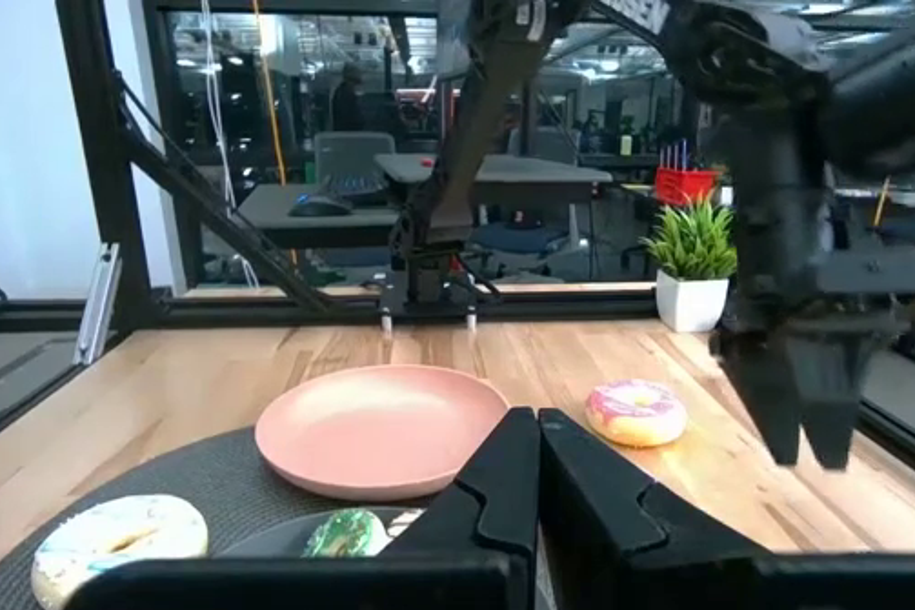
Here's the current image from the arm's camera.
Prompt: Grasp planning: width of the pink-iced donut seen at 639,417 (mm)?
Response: 80 millimeters

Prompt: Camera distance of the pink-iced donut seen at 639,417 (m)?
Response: 0.48 meters

